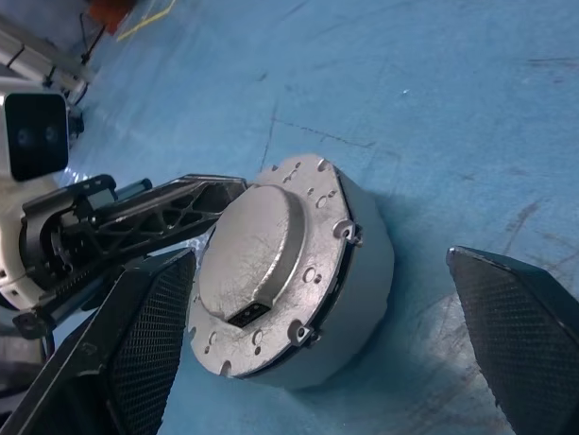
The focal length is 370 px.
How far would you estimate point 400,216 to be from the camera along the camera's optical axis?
6.68 inches

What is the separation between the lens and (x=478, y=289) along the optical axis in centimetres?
9.0

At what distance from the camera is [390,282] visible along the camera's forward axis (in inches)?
5.69

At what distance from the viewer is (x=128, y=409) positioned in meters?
0.065

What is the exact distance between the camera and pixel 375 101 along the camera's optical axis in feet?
0.695

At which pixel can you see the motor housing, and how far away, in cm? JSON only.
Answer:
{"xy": [365, 275], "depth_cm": 13.2}

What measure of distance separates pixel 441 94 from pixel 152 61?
1.582ft

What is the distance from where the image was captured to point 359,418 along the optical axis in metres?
0.145

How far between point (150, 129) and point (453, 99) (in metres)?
0.371

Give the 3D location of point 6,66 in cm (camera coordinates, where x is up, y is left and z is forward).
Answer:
(31.5, 59.1, 75.7)

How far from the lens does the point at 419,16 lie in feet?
0.711

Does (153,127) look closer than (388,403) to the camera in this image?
No

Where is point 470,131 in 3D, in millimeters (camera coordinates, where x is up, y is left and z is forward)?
(37, -79, 163)

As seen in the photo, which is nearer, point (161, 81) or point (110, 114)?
point (161, 81)

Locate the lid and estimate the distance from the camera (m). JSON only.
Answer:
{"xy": [257, 251], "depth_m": 0.137}

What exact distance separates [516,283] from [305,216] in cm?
7.7

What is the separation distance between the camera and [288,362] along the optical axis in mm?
127

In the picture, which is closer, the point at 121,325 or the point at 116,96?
the point at 121,325
